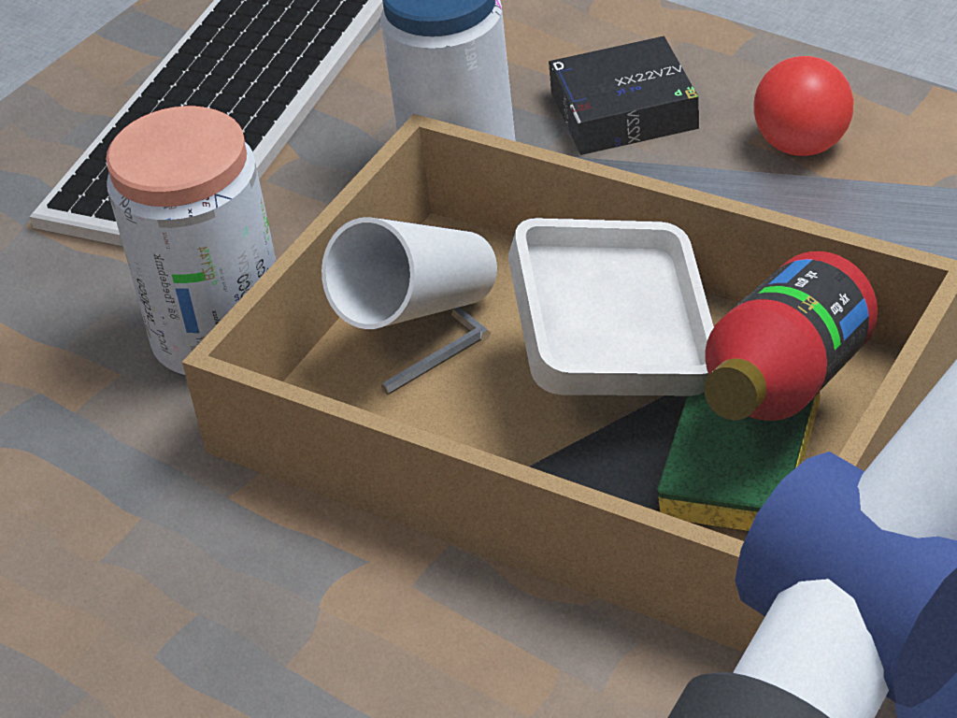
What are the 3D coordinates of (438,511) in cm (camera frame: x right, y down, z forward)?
(-2.2, 8.6, 114.2)

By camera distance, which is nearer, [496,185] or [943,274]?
[943,274]

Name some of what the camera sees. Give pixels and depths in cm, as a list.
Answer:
- bottle (789, 337): 108.2 cm
- box (623, 94): 140.7 cm

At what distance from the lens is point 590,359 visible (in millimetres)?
1170

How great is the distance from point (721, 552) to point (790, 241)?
25.9 cm

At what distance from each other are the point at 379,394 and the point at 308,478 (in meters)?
0.09

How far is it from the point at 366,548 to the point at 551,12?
1.785ft

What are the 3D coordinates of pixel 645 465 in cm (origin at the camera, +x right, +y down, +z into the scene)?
(9.6, 6.1, 117.1)

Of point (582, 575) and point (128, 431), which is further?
point (128, 431)

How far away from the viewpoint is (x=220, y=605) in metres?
1.14

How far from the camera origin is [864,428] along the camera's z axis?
108.7cm

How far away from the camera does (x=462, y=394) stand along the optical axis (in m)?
1.24

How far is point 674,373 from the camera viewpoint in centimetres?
115.3

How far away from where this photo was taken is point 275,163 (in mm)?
1435

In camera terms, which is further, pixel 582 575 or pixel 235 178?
pixel 235 178

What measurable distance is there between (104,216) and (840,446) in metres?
0.53

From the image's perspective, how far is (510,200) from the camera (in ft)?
4.34

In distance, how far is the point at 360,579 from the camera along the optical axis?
3.752 feet
